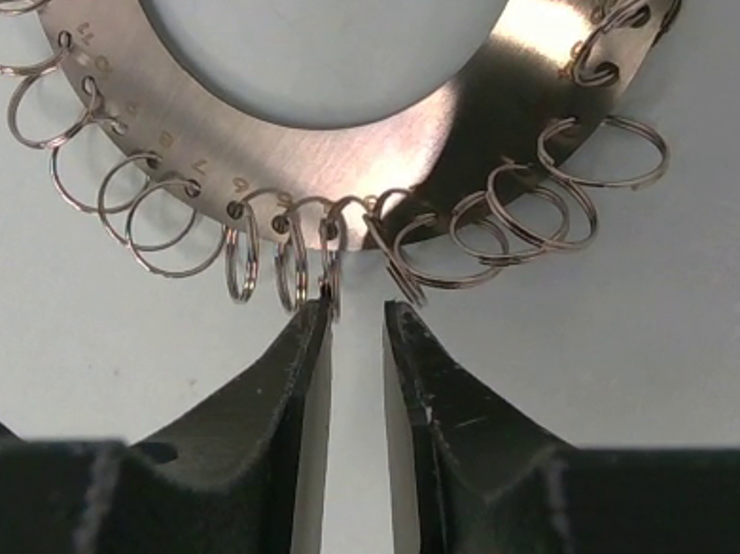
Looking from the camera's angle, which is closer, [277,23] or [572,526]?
[572,526]

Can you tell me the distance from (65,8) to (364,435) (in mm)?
124

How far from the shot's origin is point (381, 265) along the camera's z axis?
0.171 m

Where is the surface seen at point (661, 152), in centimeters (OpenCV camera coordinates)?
(5.4, -2.3, 13.6)

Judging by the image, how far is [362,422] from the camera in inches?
7.19

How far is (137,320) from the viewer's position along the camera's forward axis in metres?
0.193

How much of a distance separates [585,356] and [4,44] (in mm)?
156

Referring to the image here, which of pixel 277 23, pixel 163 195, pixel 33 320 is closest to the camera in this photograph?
pixel 277 23

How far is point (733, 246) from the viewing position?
142 mm

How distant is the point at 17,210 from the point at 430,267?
0.111 m

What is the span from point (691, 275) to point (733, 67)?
0.132 ft

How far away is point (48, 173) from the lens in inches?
7.33

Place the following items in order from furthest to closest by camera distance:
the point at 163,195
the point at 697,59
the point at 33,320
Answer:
the point at 33,320 → the point at 163,195 → the point at 697,59

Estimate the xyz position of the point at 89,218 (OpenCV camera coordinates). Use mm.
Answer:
(-72, -15, 187)

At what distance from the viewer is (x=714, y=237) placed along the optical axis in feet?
0.468

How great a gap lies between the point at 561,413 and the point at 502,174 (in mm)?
56

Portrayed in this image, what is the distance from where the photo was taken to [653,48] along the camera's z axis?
135mm

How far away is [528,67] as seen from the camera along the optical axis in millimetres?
138

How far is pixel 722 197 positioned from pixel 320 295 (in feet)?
0.287

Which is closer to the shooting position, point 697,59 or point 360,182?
point 697,59

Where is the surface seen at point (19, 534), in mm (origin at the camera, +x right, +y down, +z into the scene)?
(-15, 11, 33)

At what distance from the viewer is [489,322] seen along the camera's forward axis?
0.165 metres
